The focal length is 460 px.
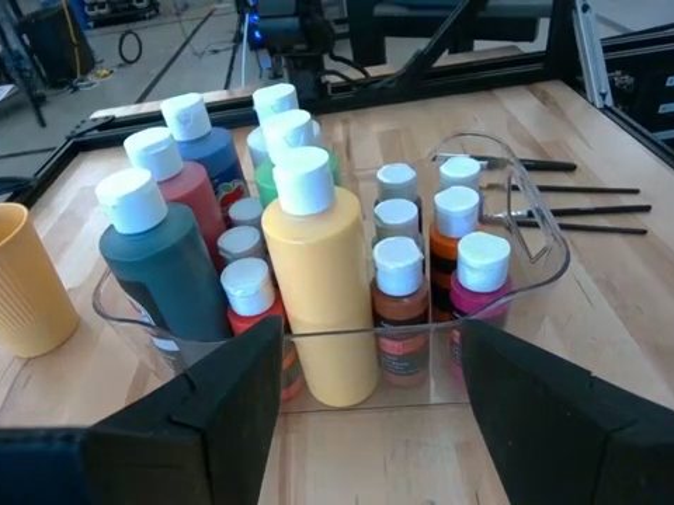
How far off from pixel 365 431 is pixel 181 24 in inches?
212.75

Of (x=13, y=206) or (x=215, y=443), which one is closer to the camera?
(x=215, y=443)

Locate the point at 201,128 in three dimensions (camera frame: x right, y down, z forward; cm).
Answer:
(-8.9, -8.2, 29.8)

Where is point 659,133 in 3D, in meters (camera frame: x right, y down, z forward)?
(0.504, -0.186, 0.712)

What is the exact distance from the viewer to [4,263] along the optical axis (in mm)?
306

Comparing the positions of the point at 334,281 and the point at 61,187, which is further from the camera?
the point at 61,187

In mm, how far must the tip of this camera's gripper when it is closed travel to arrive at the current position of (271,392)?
29

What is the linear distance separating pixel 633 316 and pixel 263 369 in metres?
0.32

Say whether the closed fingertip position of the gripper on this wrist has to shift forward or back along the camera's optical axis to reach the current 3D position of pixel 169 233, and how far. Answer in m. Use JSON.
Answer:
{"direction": "forward", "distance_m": 0.112}

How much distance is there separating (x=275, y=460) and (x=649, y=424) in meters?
0.25

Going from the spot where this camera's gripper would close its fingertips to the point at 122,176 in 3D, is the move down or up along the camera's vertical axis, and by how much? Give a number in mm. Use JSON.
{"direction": "up", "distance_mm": 57}

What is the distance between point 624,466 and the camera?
5.5 cm

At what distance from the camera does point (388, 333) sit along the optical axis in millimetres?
229

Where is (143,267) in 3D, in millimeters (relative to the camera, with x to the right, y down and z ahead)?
(-93, 7, 216)

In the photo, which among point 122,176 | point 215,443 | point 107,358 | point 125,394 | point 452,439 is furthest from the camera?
point 107,358

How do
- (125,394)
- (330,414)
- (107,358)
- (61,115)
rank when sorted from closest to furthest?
1. (330,414)
2. (125,394)
3. (107,358)
4. (61,115)

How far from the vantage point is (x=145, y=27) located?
494.2cm

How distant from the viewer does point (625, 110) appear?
0.69 metres

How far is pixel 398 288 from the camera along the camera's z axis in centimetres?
24.2

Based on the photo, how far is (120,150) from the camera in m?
0.67

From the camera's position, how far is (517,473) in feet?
0.26

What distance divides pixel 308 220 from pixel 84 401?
0.783 feet

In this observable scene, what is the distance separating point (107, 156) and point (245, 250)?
0.50m

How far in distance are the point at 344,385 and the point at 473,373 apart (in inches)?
7.21

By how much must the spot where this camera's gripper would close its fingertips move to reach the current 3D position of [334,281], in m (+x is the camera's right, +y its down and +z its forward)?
(-0.010, -0.006, 0.111)

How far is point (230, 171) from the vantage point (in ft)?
1.03

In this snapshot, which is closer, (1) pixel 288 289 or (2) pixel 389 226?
(1) pixel 288 289
